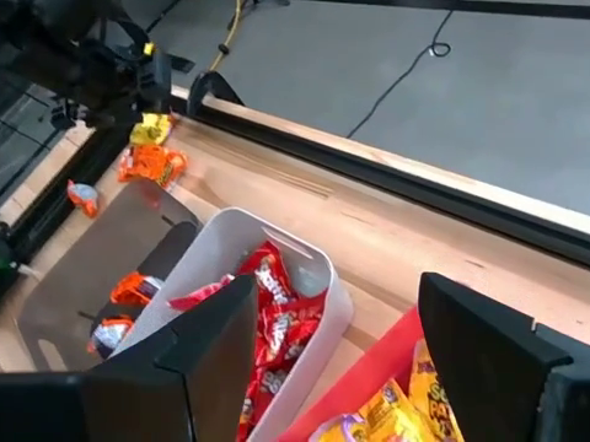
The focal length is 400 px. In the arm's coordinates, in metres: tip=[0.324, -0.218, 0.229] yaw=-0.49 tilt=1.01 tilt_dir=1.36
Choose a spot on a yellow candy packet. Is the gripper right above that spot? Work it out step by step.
Yellow candy packet: pixel (425, 391)
Going straight down, the gripper lands at: (452, 410)
Offset right in the picture ≈ -0.015 m
Offset up in the picture ≈ 0.013 m
Picture right, in the arm's axes = (cos(yaw), sin(yaw)) = (cos(-0.49), sin(-0.49)) = (0.882, -0.471)
Picture up, in the arm's axes = (-sin(yaw), cos(yaw)) = (0.471, 0.882)
Move = offset right · picture right + offset up · picture up = -0.015 · (0.882, -0.471) + 0.013 · (0.471, 0.882) = (-0.007, 0.019) m
New position = tip + move = (0.324, -0.218) + (-0.007, 0.019) = (0.317, -0.199) m
Length of the move = √((-0.007)² + 0.019²) = 0.02025 m
Lined up (within 0.02 m)? 0.02025 ≥ 0.02, so no
